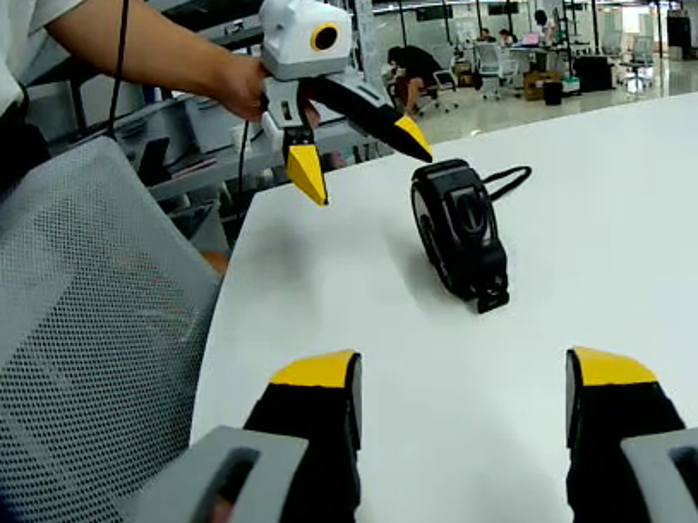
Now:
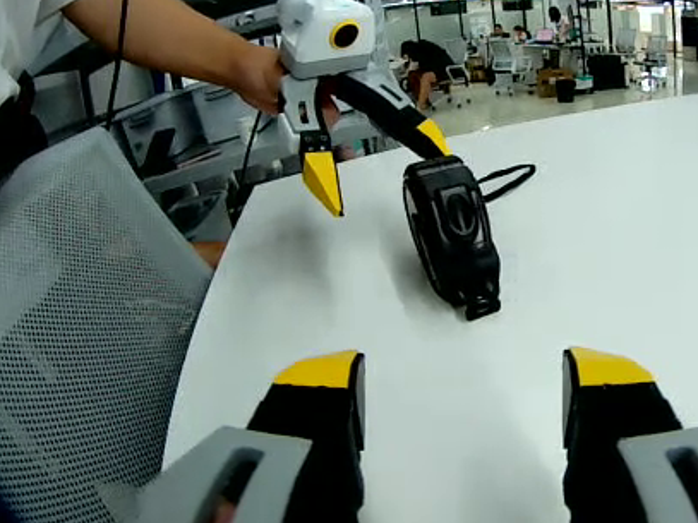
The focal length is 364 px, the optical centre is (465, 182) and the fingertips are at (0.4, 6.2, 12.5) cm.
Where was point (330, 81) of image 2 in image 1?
[310, 83]
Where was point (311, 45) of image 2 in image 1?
[293, 48]
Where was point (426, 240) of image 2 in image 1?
[436, 239]
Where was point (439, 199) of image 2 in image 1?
[450, 200]
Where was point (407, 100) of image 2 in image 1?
[385, 99]
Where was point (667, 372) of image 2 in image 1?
[666, 370]
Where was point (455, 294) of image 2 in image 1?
[466, 288]
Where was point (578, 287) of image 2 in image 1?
[578, 280]
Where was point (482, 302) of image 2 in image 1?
[493, 295]
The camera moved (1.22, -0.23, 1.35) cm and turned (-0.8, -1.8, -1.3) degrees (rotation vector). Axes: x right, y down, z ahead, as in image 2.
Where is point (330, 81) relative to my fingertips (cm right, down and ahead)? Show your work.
Match in image 1: (310, 83)
Lens distortion: too large to triangulate
Estimated depth ≈ 29.9 cm
Right of the camera ≈ -12.0 cm
Down from the camera ≈ -9.0 cm
Offset = (right, down, depth) - fingertips = (-12.0, -9.0, 29.9) - (0.4, 6.2, 12.5) = (-12.4, -15.2, 17.4) cm
Between the fingers? no
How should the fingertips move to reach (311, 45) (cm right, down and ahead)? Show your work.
Match in image 1: (293, 48)
Lens distortion: too large to triangulate
Estimated depth ≈ 25.5 cm
Right of the camera ≈ -12.2 cm
Down from the camera ≈ -10.8 cm
Offset = (right, down, depth) - fingertips = (-12.2, -10.8, 25.5) - (0.4, 6.2, 12.5) = (-12.6, -17.0, 13.0) cm
Between the fingers? no
